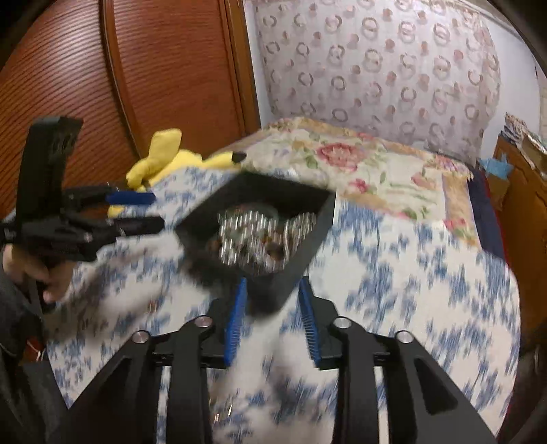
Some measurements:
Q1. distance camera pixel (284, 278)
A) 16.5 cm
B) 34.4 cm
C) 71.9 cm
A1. A

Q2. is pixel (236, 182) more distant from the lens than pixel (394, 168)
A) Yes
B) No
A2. B

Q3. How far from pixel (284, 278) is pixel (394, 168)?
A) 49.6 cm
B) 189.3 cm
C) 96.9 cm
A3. C

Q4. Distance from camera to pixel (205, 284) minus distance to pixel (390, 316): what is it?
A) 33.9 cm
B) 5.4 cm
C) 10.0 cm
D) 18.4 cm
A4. B

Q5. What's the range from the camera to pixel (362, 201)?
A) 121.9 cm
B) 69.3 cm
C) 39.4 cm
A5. B

